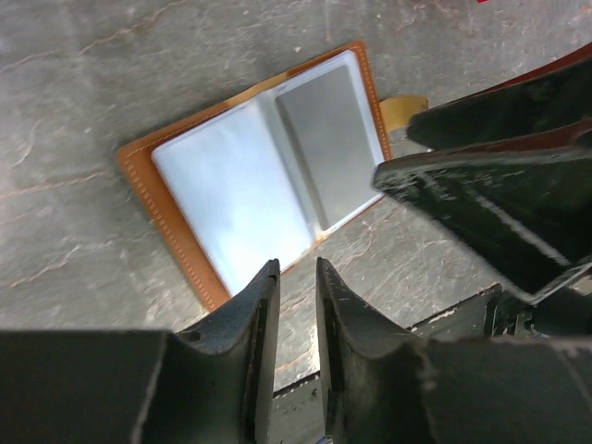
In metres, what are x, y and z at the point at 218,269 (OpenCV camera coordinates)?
(-0.045, 0.025, 0.196)

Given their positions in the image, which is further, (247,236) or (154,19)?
(247,236)

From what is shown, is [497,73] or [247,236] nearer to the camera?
[247,236]

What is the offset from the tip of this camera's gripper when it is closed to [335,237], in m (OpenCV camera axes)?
(0.025, -0.010, 0.100)

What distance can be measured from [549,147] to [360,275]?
174mm

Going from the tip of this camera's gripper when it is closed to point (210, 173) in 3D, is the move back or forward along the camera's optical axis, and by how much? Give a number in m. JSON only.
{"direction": "forward", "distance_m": 0.030}

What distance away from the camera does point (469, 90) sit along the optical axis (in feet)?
0.960

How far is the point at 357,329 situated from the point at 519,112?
138mm

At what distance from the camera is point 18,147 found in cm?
14.5

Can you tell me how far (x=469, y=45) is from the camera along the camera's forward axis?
281 mm

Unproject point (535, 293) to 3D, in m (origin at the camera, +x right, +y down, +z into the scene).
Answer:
(0.088, 0.027, 0.135)

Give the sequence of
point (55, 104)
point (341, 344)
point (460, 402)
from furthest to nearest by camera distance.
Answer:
point (55, 104), point (341, 344), point (460, 402)

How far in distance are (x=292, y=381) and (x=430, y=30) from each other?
0.267m

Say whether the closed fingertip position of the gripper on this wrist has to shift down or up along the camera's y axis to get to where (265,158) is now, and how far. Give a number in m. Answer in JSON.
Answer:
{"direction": "up", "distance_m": 0.054}

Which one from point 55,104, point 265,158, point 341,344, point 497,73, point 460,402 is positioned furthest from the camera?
point 497,73

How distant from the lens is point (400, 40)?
0.242m

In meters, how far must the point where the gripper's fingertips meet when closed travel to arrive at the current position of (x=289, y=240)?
0.068

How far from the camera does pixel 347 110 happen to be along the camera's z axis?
0.717 ft

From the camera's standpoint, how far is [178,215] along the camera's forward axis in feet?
0.593

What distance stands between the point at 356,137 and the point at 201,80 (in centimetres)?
9.8

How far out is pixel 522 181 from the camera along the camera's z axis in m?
0.124

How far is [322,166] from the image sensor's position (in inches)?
8.54

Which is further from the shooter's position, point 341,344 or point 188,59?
point 188,59

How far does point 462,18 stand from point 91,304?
0.311 metres

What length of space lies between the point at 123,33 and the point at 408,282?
259 mm

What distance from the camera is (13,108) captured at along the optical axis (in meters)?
0.142

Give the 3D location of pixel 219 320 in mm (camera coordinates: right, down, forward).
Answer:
(-20, 23, 86)
